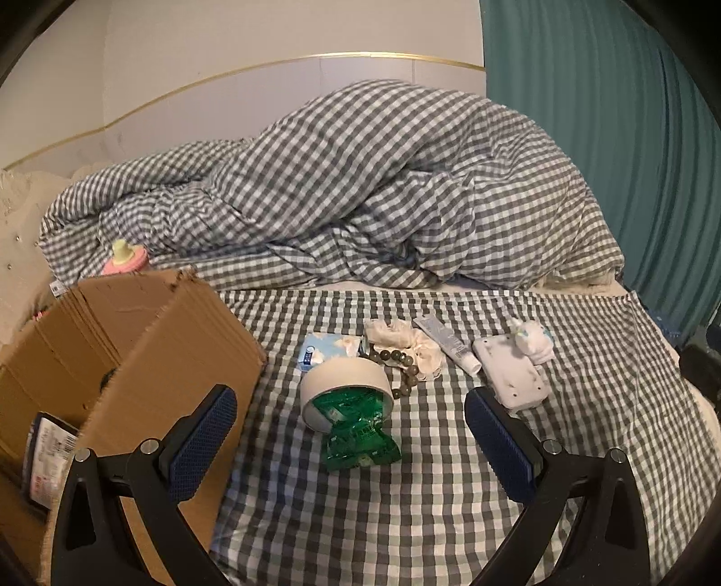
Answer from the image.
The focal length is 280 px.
When you look at this picture and think about how far things are from the camera, which would you say is nearer, the pink bottle at [124, 259] or the small plush toy at [534, 345]? Return JSON.
Answer:
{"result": "small plush toy"}
what depth is the cardboard box at [149, 361] at
(Unit: inches) Return JSON.
Answer:
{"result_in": 5.5}
Determine whether the green packet at [361, 444] is positioned farther from the camera than the blue tissue pack at [327, 350]. Return JSON.
Answer:
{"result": false}
From this vantage point, how far off is the tube at [446, 345] (inches)? Return JSON.
Answer:
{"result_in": 12.8}
Any idea how far the small plush toy at [534, 345] is from the crumpled checked duvet at [361, 194] (inches)? Return JSON.
Answer:
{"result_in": 11.8}
Distance from the pink bottle at [124, 259] to the cream scrunchie at [401, 338] (inches)? Return JSON.
Answer:
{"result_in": 16.3}
How long would a straight line from the blue tissue pack at [327, 350] to the cardboard box at [149, 361] be (inches)? Return JSON.
Answer:
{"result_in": 8.0}
